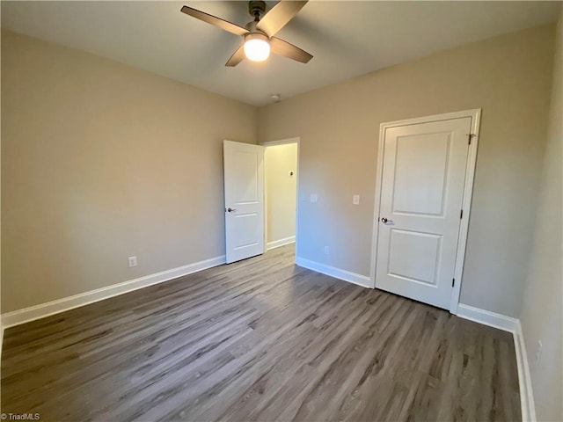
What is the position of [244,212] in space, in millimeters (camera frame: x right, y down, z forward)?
(-626, 23, 4082)

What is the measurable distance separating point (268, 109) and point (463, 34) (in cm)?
268

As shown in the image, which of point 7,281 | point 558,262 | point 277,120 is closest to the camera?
point 558,262

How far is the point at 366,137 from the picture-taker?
2994mm

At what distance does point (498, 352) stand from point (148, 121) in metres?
4.22

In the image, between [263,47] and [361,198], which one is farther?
[361,198]

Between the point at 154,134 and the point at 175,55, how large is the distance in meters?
0.96

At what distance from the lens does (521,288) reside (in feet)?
7.05

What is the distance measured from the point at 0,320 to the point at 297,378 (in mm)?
2558

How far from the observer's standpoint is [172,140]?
10.4 ft

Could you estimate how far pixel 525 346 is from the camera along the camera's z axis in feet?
5.86

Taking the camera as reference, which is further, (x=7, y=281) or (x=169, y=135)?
(x=169, y=135)

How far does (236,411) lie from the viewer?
144 centimetres

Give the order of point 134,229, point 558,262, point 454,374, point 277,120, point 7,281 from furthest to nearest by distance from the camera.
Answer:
point 277,120, point 134,229, point 7,281, point 454,374, point 558,262

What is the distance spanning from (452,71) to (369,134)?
96 centimetres

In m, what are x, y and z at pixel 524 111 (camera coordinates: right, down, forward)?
(2.08, -0.85, 2.04)

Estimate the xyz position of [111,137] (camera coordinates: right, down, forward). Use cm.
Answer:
(-191, -82, 267)

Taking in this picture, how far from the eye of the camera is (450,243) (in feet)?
8.13

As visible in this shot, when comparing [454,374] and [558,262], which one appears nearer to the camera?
[558,262]

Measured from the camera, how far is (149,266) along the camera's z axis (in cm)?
311

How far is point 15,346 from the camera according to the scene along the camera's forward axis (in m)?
1.96

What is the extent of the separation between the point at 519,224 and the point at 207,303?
3138 mm

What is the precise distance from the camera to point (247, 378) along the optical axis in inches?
66.2
